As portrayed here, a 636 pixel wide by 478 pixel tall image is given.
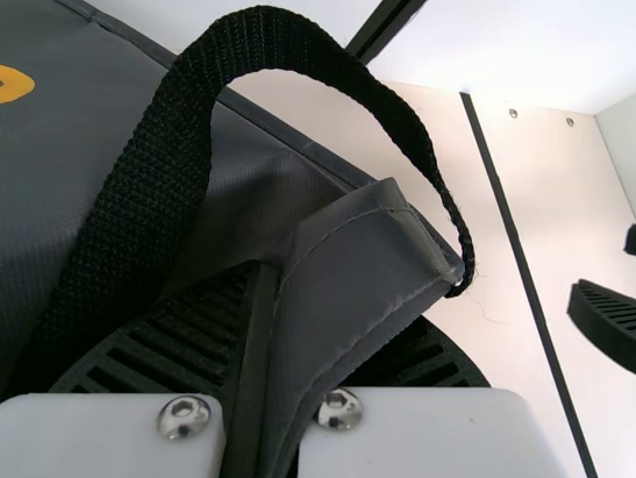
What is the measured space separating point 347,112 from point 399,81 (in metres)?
0.100

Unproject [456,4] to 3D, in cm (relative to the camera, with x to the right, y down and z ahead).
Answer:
(12.8, -21.8, 41.4)

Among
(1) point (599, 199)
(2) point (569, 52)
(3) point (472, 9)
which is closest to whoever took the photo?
(3) point (472, 9)

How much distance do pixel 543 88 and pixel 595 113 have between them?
0.175 metres

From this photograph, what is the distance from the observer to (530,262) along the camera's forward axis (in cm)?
51.5

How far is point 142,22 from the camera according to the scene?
1.167 ft

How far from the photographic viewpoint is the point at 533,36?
1.596ft

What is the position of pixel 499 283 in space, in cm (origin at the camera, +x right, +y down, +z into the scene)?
(19.3, 4.7, 48.0)

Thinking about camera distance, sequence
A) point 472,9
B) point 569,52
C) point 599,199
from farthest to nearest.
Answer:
1. point 599,199
2. point 569,52
3. point 472,9

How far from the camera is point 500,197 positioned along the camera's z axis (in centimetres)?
52.9

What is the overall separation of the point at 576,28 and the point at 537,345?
1.142 feet

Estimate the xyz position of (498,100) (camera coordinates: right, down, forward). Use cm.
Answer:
(23.8, -18.3, 59.3)

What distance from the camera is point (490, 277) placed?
0.477 metres

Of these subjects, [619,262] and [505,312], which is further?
[619,262]

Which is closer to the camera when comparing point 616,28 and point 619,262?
point 616,28

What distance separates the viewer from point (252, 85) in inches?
15.92

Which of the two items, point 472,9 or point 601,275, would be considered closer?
point 472,9

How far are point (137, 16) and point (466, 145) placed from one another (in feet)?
1.207

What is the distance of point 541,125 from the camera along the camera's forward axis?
2.055ft

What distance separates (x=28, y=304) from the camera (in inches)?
4.60

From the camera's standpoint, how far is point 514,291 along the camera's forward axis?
487 millimetres

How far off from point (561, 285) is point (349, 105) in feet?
1.063

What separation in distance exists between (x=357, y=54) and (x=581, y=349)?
40.7cm
